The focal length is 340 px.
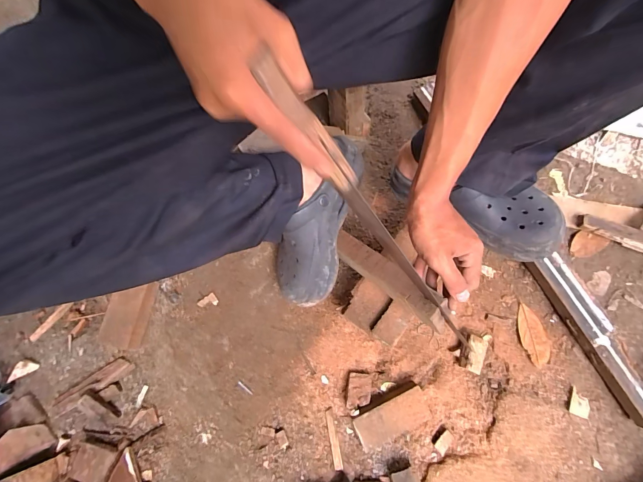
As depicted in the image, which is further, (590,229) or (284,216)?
(590,229)

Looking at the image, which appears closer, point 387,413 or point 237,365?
point 387,413

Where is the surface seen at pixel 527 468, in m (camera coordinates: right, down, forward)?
(0.315, 0.348, 0.485)

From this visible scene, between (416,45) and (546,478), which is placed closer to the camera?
(416,45)

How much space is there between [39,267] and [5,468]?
0.38 m

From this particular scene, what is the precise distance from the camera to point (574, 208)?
1.984ft

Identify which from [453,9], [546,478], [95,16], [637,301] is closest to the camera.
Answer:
[453,9]

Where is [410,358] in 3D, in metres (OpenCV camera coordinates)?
(0.157, 0.206, 0.578)

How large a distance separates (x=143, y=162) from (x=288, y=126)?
16.0 cm

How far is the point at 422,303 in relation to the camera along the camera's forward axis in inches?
15.70

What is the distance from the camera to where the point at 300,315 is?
1.970 feet

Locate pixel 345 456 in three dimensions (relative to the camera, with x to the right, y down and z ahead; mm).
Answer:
(40, 344, 531)

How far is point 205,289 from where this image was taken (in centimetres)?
62.9

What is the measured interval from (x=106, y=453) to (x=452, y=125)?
0.65m

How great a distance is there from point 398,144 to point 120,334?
0.62 metres

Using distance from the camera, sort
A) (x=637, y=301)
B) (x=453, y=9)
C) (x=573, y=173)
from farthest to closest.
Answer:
1. (x=573, y=173)
2. (x=637, y=301)
3. (x=453, y=9)

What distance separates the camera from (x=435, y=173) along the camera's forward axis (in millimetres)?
336

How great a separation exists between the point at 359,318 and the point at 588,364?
15.50 inches

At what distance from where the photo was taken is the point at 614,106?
0.32 meters

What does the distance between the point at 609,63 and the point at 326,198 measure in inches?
13.40

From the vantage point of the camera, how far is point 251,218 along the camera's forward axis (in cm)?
46.6

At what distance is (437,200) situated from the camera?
0.35 metres

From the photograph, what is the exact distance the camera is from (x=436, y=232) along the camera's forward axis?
1.167ft
